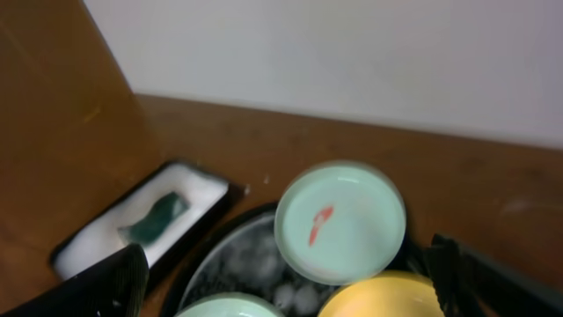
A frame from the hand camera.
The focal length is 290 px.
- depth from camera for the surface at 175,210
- 20 in.
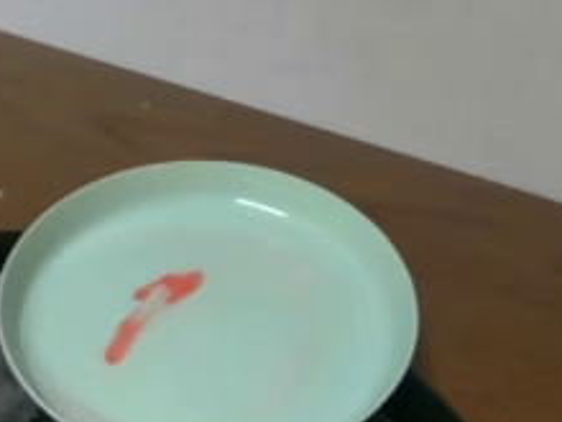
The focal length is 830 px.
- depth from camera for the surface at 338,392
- 14 in.
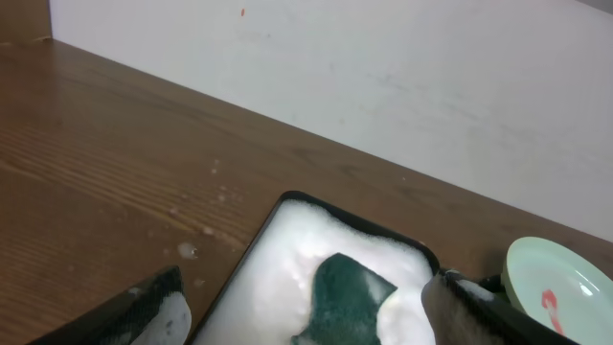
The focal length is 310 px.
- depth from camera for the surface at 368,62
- 22 in.
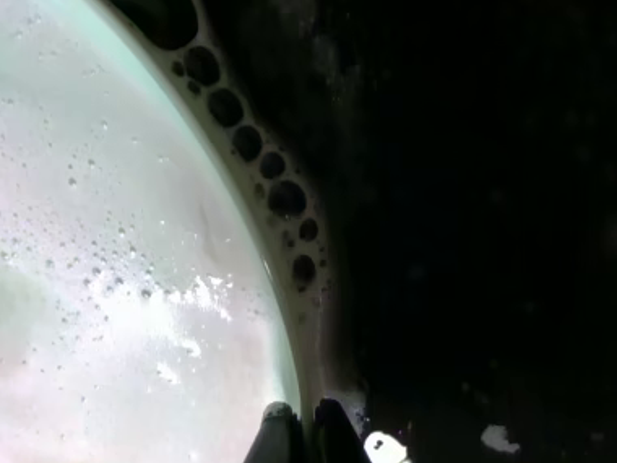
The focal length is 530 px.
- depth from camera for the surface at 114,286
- 4 in.
